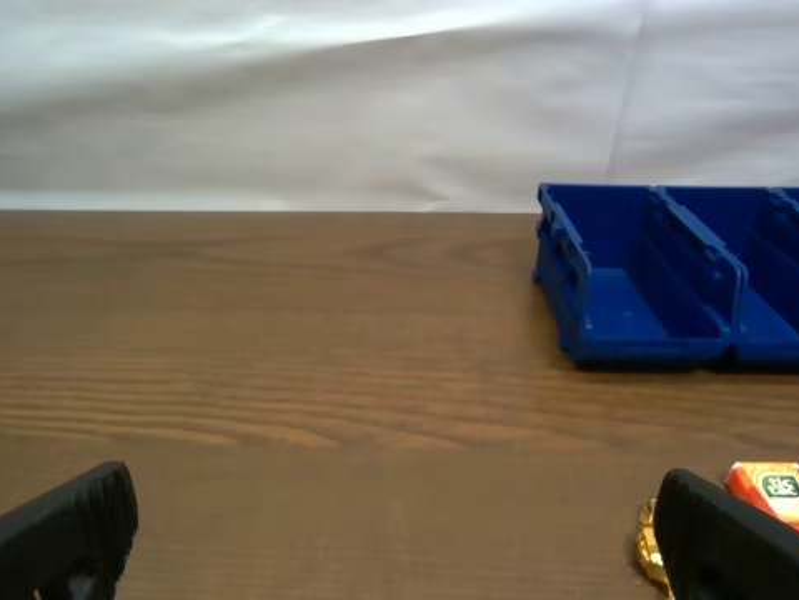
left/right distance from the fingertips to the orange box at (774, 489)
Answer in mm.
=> Best guess: 157 millimeters to the right.
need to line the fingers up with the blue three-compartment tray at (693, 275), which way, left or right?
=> Right.
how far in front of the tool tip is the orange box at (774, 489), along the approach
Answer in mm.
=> Looks like 105 millimeters.
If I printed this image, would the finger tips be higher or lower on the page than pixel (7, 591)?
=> In the image, the finger tips appear higher than pixel (7, 591).
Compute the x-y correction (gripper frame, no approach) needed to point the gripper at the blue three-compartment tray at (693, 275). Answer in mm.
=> You'd move 201 millimeters to the right and 81 millimeters down.
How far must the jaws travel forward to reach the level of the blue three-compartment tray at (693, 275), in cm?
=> Roughly 29.4 centimeters ahead of the tips.
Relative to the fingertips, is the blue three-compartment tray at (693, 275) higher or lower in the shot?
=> The blue three-compartment tray at (693, 275) is higher in the shot.
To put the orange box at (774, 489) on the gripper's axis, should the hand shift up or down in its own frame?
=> In the tool frame, pointing straight at the orange box at (774, 489) requires the gripper to move down.
